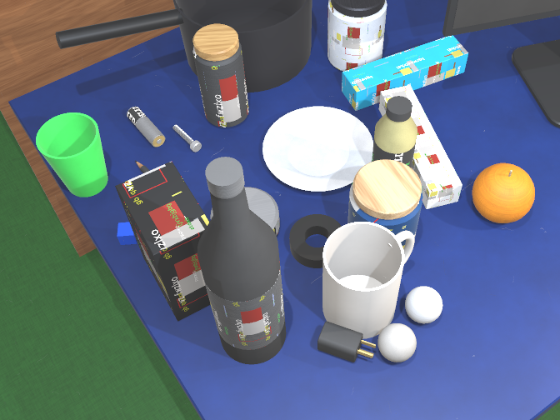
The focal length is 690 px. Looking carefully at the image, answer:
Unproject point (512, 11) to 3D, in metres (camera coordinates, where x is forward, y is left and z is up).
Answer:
(0.864, -0.294, 0.251)

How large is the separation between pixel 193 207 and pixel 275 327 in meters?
0.154

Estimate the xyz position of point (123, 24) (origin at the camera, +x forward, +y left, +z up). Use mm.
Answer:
(934, 208, 247)

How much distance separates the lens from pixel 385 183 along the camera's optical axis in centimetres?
78.4

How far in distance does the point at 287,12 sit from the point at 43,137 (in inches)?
17.65

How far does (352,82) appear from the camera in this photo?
0.978 m

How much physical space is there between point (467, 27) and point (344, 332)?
41.6 cm

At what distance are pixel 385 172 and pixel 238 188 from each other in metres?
0.280

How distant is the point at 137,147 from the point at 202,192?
0.126 meters

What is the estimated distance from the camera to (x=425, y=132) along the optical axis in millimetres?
920

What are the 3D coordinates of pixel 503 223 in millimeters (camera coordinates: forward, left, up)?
(875, -286, -18)

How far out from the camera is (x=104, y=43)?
1282 mm

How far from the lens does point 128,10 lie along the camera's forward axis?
1.261m

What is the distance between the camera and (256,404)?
0.756 m

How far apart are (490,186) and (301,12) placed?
0.357 meters

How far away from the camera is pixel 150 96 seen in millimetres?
1034

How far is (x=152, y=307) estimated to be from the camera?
2.724 ft

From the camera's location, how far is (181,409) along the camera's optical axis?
1.436 meters
